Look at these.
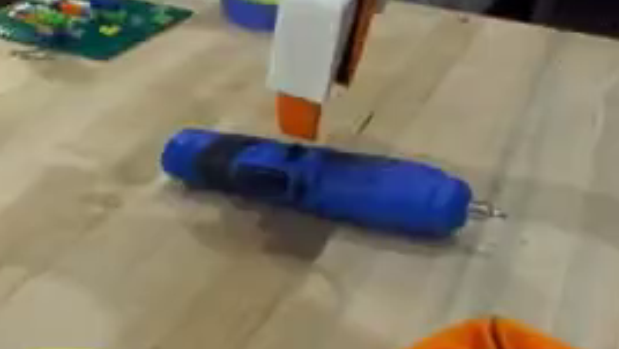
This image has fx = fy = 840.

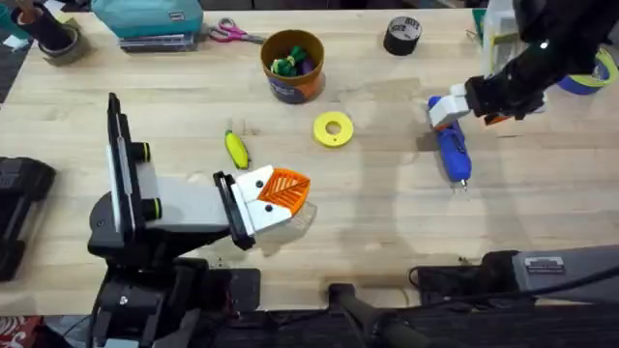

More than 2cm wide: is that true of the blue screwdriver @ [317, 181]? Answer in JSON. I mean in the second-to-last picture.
{"value": true}
